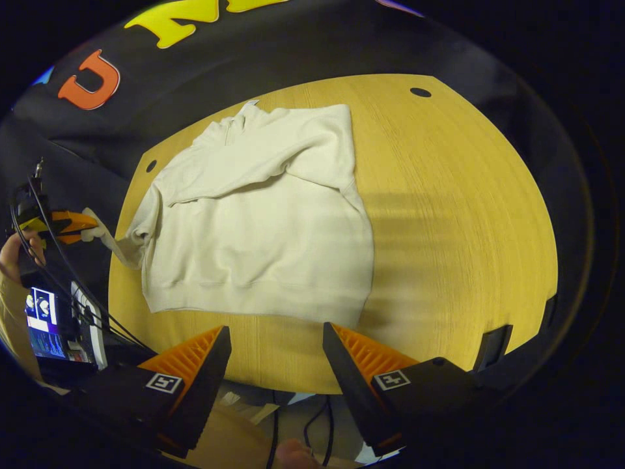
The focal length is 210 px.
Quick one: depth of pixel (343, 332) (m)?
Roughly 0.129 m from the viewpoint.
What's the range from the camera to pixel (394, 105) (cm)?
I'd estimate 34.7 cm.
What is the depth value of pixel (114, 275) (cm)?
Depth: 40.4 cm.
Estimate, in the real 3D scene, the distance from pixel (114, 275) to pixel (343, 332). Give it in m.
0.676 m
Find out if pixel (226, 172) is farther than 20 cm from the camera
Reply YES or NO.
YES.
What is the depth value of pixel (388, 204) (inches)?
Estimated at 11.2 in.
